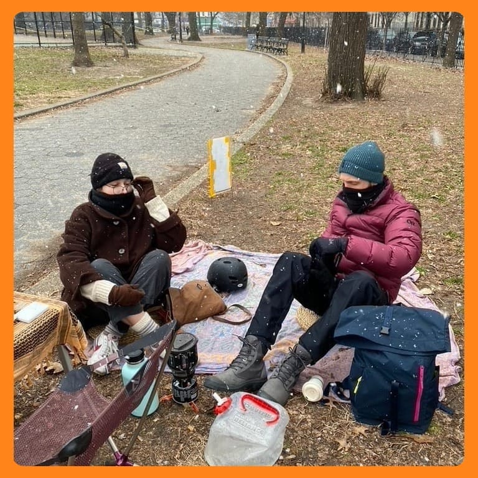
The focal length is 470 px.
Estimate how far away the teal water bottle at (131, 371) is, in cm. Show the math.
Edges: (130, 352), (147, 415)
Actual size ≈ 27.8 cm
Size in the image = √((147 - 130)² + (415 - 352)²) = 65 px
Depth = focal length · actual size / size in the image = 470 · 27.8 / 65 = 201.0 cm
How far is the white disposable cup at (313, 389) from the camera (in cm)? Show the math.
Edges: (313, 375), (313, 402)
Actual size ≈ 14.9 cm
Size in the image = 402 - 375 = 27 px
Depth = focal length · actual size / size in the image = 470 · 14.9 / 27 = 259.4 cm
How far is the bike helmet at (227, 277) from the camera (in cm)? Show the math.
Edges: (206, 275), (247, 275)
Actual size ≈ 32.6 cm
Size in the image = 247 - 206 = 41 px
Depth = focal length · actual size / size in the image = 470 · 32.6 / 41 = 373.7 cm
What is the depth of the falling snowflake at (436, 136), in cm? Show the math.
Edges: (434, 127), (439, 147)
Actual size ≈ 34.8 cm
Size in the image = √((439 - 434)² + (147 - 127)²) = 21 px
Depth = focal length · actual size / size in the image = 470 · 34.8 / 21 = 778.9 cm
